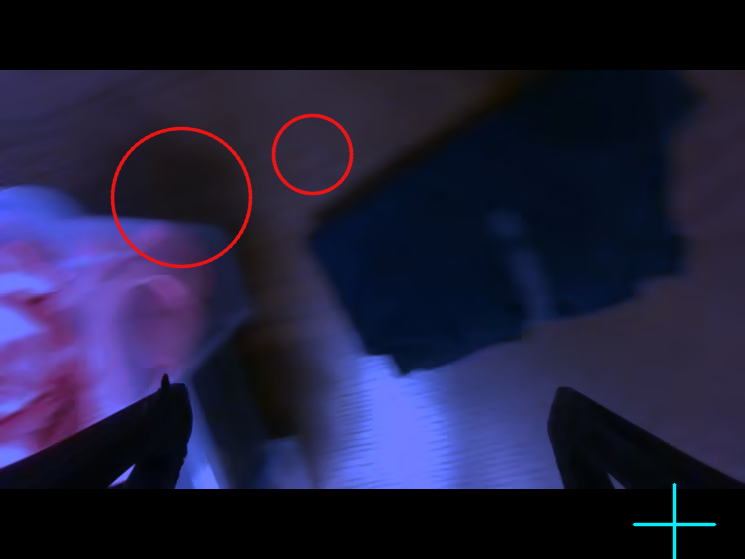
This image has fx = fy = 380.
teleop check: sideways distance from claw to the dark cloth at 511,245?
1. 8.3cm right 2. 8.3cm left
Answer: 1
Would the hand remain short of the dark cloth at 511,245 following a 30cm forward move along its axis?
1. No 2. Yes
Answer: 1
